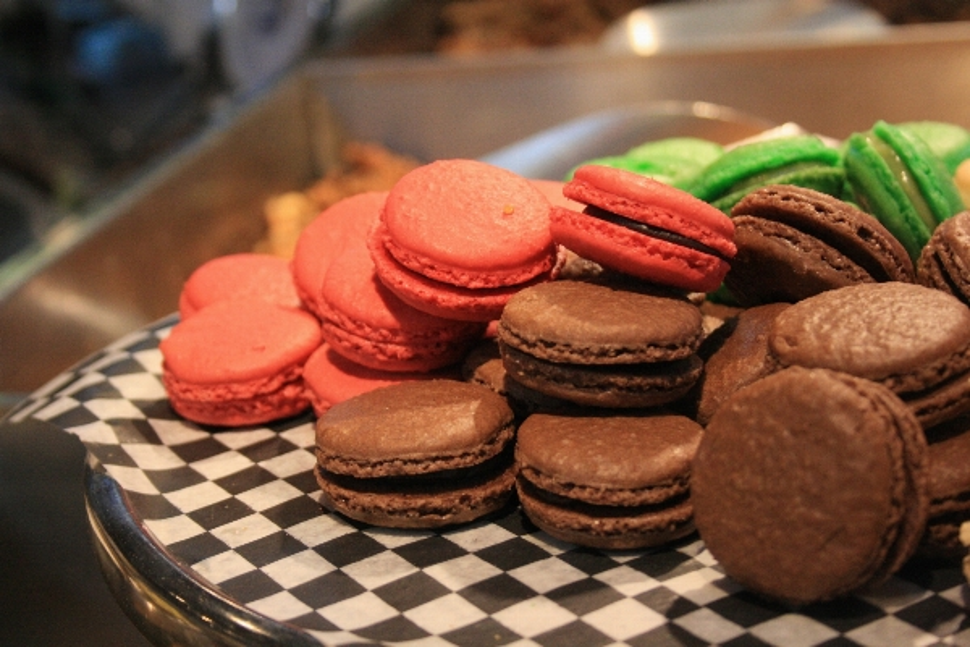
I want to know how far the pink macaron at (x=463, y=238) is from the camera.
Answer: 0.377m.
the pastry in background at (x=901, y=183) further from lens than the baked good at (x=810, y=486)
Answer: Yes.
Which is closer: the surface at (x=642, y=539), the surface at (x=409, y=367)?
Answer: The surface at (x=642, y=539).
